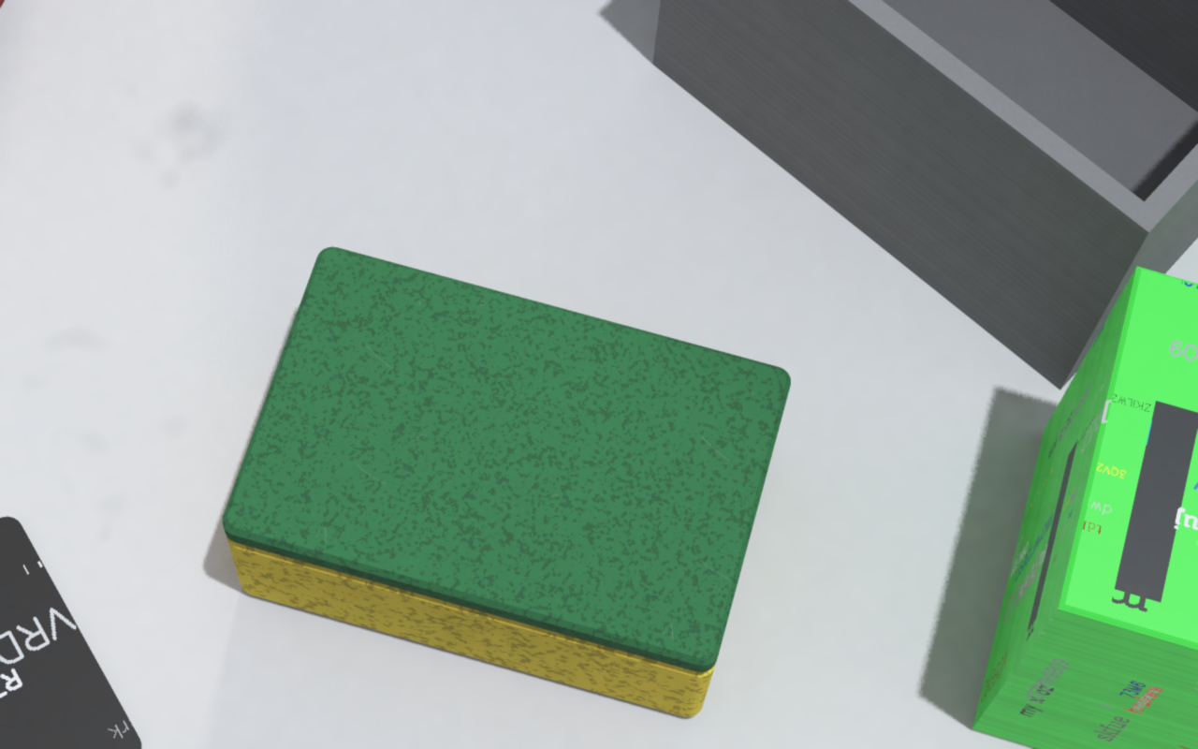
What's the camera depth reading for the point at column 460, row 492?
417 millimeters.

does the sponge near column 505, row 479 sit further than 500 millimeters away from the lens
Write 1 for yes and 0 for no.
0

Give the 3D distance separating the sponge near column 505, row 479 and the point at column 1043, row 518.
96 millimeters.

